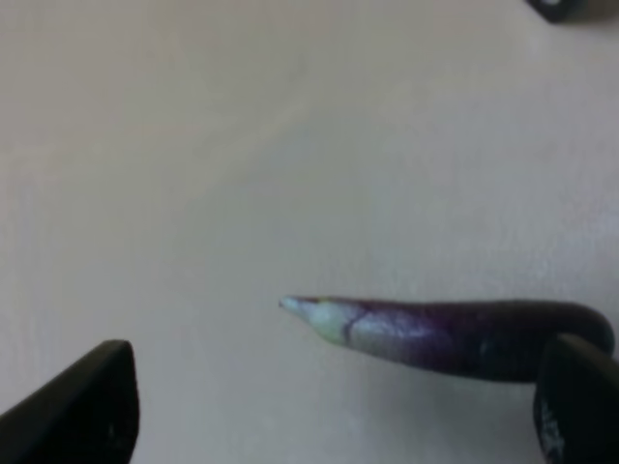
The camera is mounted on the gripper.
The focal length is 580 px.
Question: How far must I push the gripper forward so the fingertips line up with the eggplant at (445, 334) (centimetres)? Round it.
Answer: 13 centimeters

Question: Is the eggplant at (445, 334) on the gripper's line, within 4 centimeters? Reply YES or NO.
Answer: NO

